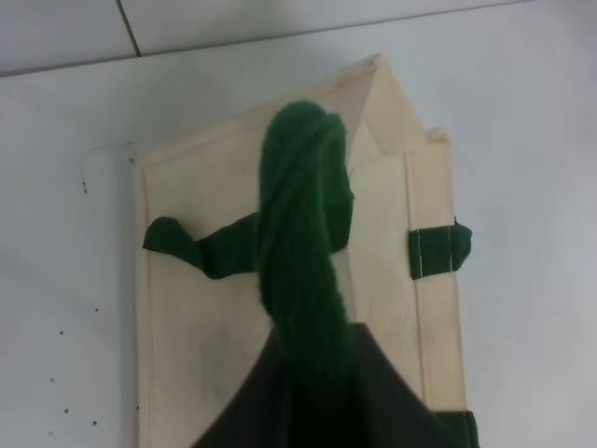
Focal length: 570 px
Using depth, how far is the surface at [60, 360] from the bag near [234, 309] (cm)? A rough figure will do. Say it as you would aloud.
fifteen centimetres
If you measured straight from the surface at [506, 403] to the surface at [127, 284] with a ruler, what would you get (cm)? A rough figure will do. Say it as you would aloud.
thirty-three centimetres
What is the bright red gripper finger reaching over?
The gripper finger is dark green, not red, and it is over a beige, bag-like object.
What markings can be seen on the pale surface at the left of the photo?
Small dark specks
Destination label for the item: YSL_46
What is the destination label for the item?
The destination label is YSL_46.
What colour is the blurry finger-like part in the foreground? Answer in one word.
Green
